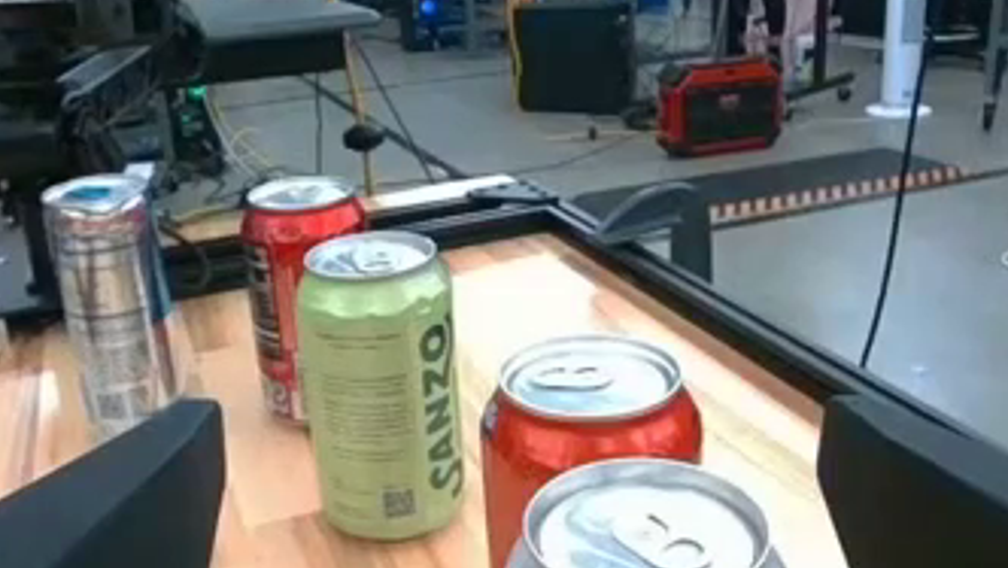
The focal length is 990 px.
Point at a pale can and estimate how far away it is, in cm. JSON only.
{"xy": [371, 305], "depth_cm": 38.3}
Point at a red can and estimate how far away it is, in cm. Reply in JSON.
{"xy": [305, 211], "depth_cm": 48.2}
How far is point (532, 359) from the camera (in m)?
0.30
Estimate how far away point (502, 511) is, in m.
0.29
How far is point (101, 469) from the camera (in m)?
0.09
